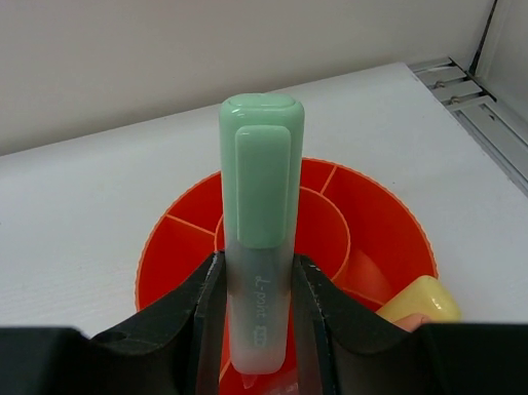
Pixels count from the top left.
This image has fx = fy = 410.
the green highlighter distance from viewpoint = 11 centimetres.
the green highlighter aperture needed = 2 centimetres.
